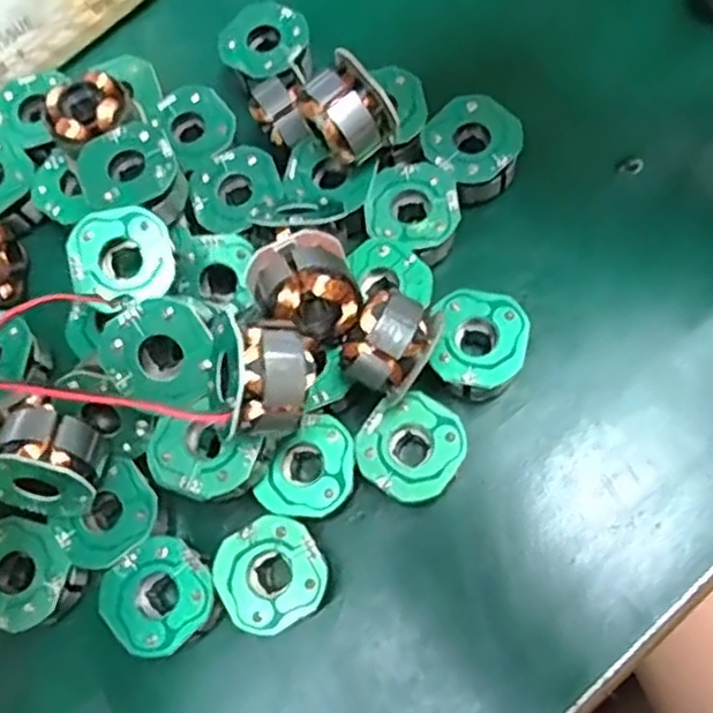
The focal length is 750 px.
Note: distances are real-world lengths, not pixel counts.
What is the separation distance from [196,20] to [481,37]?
4.63 inches

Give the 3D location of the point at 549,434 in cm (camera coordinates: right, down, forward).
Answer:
(6.2, 2.5, 24.1)

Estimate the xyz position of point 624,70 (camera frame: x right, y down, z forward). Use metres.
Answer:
(0.098, -0.104, 0.276)

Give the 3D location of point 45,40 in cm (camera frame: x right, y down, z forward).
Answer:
(-11.8, -11.9, 28.9)

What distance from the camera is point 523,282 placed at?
25.7cm

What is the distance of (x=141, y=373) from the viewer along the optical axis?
0.682 feet

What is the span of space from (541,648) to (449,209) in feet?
0.45

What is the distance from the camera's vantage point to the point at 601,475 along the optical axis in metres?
0.24

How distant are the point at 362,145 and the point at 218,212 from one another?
54mm

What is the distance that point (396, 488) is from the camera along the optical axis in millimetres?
217

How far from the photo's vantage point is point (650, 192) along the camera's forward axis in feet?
0.86

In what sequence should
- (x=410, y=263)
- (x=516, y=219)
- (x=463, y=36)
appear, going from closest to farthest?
(x=410, y=263), (x=516, y=219), (x=463, y=36)

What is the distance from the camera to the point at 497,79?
0.28 m

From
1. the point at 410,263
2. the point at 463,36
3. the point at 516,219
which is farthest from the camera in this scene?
the point at 463,36

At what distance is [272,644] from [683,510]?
5.15 inches

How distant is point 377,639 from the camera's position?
0.22 m

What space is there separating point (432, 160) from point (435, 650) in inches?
6.10

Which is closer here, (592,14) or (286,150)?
(286,150)

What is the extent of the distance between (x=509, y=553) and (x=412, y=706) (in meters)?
0.05

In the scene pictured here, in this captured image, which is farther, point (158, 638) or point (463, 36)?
point (463, 36)

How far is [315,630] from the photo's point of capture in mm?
228

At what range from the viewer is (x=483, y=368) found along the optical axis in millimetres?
225

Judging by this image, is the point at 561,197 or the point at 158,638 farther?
the point at 561,197
